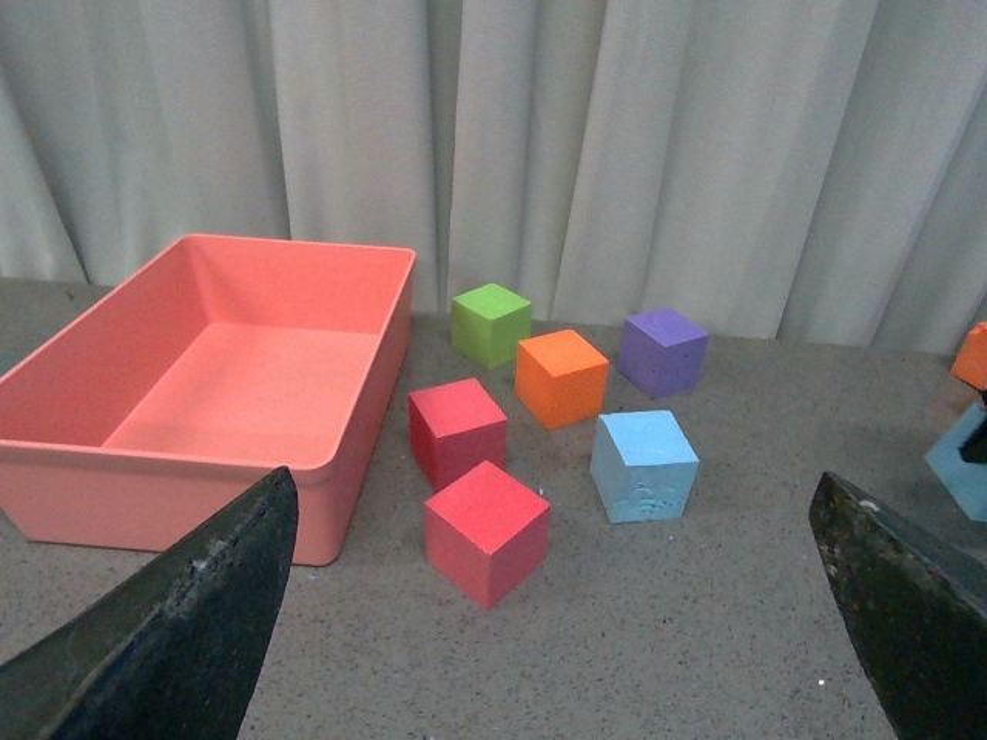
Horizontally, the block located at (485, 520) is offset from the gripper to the left.
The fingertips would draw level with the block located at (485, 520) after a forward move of 21.2 cm.
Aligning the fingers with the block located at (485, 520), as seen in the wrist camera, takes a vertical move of 20.4 cm down.
